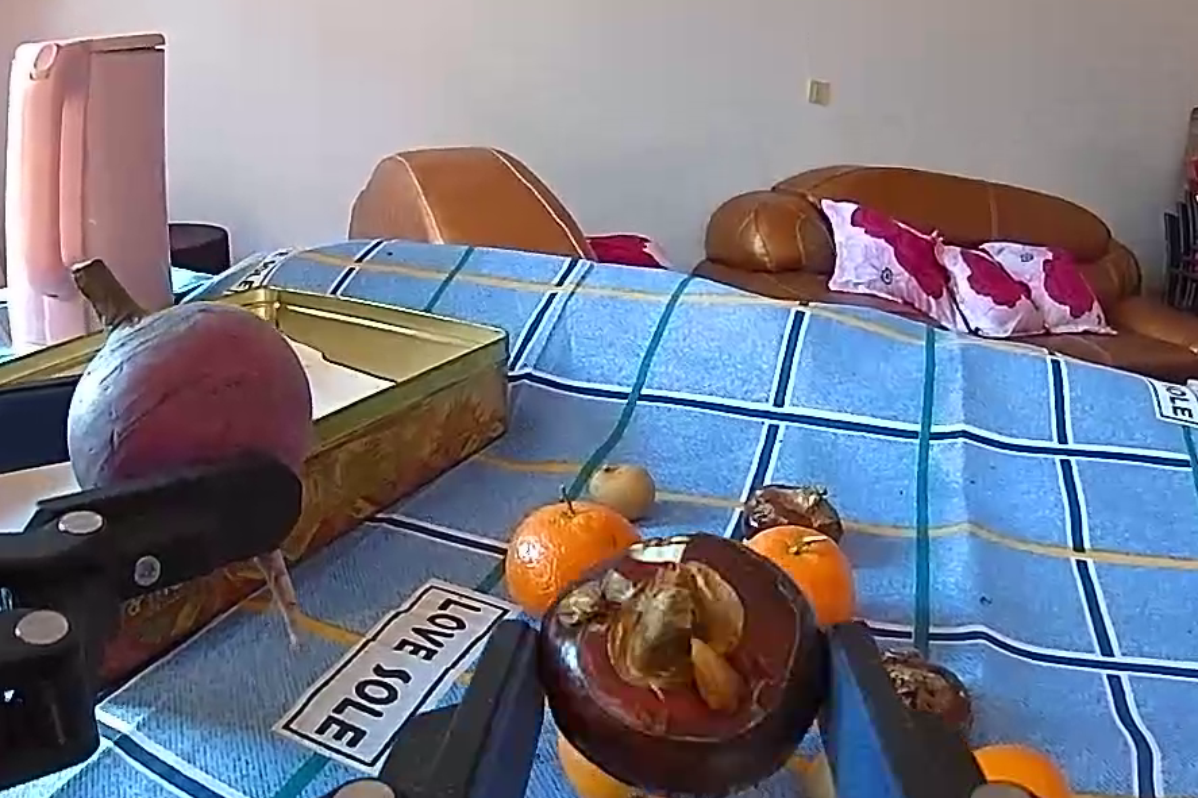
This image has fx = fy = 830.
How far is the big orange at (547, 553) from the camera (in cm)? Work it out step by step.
True size ≈ 4.3 cm
Endpoints: (506, 586), (608, 508)
Apparent size = √((608 − 506)² + (586 − 508)²) = 128 px
Depth = focal length × true size ÷ apparent size = 830 × 4.3 ÷ 128 = 27.9 cm
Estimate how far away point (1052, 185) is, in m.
3.401
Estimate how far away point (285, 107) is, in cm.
221.5
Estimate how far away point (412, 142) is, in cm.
241.1
